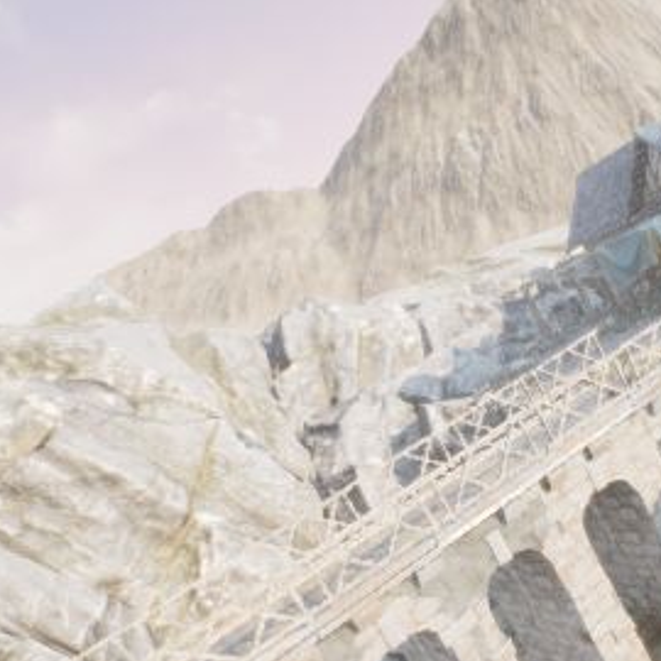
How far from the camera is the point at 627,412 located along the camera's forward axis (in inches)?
689

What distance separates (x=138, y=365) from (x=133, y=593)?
10857mm

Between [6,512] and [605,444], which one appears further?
[6,512]

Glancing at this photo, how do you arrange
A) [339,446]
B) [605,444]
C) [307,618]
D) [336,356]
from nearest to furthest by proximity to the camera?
1. [307,618]
2. [605,444]
3. [339,446]
4. [336,356]

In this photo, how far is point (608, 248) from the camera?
30.6 meters

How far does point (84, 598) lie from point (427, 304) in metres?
23.8

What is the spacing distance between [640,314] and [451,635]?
18.1m

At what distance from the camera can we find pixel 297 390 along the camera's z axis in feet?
124

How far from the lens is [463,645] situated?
50.7 ft

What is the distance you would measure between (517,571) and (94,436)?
18.4 m

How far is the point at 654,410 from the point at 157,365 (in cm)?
2364

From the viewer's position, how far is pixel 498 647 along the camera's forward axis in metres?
15.7

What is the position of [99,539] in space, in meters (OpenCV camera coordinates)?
(-7.81, 7.50, 28.79)

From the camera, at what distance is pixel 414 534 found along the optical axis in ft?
55.0

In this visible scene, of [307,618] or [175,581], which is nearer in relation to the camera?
[307,618]

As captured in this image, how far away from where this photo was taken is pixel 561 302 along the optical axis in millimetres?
40123

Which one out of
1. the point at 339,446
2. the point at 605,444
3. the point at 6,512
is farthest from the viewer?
the point at 339,446

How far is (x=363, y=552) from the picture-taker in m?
17.8

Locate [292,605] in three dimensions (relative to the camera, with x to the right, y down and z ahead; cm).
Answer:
(-79, 597, 1668)

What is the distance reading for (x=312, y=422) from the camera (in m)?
36.2

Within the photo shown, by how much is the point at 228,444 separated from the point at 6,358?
9765 millimetres

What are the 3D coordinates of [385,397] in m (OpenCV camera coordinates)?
(2.63, 3.17, 35.70)
